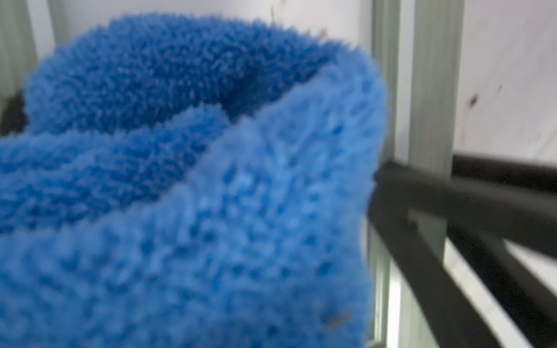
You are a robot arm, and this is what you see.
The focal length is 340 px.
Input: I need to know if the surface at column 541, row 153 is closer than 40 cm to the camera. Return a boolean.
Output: True
